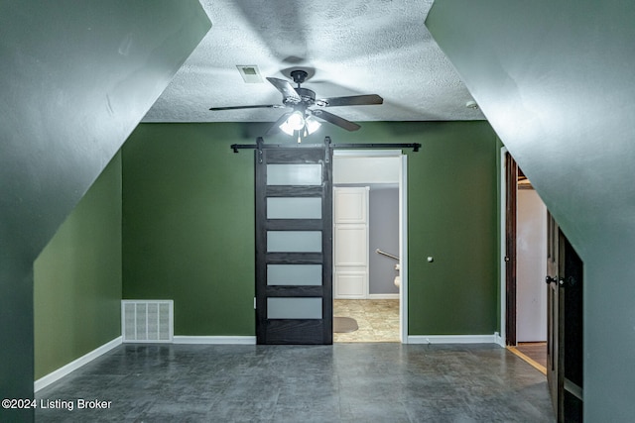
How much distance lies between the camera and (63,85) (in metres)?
1.25

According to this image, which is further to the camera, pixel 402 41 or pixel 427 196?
pixel 427 196

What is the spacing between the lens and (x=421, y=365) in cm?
370

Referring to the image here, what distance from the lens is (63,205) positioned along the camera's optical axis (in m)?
1.46

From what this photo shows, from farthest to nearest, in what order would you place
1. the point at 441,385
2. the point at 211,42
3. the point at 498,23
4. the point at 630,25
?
the point at 441,385 → the point at 211,42 → the point at 498,23 → the point at 630,25

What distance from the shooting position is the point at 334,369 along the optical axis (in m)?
3.61

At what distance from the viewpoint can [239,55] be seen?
273 cm

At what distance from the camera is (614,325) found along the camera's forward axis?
1189mm

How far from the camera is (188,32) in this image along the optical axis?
2.06 meters

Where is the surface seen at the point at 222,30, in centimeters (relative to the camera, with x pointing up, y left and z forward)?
(111, 58, 236)

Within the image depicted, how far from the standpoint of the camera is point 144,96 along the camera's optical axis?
5.90 ft

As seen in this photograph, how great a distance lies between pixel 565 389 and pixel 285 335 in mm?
2710

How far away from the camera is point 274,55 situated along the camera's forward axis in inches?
107

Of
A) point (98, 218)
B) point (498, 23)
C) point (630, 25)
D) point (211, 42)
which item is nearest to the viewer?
point (630, 25)

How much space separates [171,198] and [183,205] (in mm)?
163

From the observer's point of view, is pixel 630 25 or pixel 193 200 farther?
pixel 193 200

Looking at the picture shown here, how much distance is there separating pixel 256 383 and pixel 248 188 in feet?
6.96

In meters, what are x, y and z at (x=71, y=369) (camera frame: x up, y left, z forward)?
(-1.45, 2.26, 3.56)

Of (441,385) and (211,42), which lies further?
(441,385)

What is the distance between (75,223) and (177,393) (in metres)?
1.90

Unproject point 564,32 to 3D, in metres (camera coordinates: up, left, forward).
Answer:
(0.56, -0.76, 1.20)

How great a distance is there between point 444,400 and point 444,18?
8.65 feet

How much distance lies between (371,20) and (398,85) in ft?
3.72
